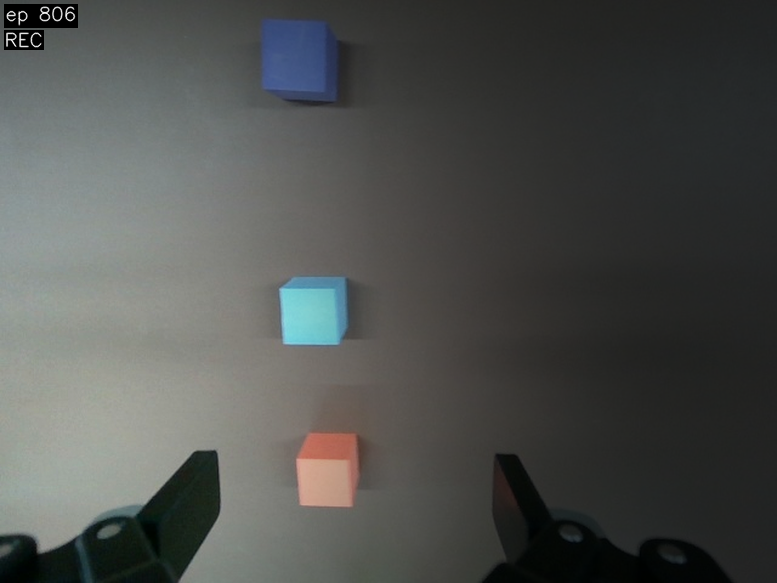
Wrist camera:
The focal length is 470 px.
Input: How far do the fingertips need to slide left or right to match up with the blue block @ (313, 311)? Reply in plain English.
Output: To line the gripper up with the blue block @ (313, 311), it needs to move 0.066 m to the left.
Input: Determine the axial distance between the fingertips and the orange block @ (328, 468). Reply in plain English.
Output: Projected onto the approach axis, the distance from the fingertips to the orange block @ (328, 468) comes to 0.354 m.
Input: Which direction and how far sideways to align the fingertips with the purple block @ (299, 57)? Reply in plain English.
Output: Taken left-right from the claw, the purple block @ (299, 57) is located 0.071 m to the left.
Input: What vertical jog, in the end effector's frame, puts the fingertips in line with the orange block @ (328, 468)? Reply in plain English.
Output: To bring the jaws onto the orange block @ (328, 468) vertically in the wrist view, the gripper should travel 0.182 m down.
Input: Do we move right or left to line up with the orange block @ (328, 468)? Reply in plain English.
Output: Compared with the jaws, the orange block @ (328, 468) is off to the left.
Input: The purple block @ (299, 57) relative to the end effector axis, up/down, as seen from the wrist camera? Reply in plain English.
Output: To bring the jaws onto the purple block @ (299, 57) vertically in the wrist view, the gripper should travel 0.243 m up.
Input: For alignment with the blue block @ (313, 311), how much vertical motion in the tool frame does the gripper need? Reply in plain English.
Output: To bring the jaws onto the blue block @ (313, 311) vertically in the wrist view, the gripper should travel 0.004 m up.
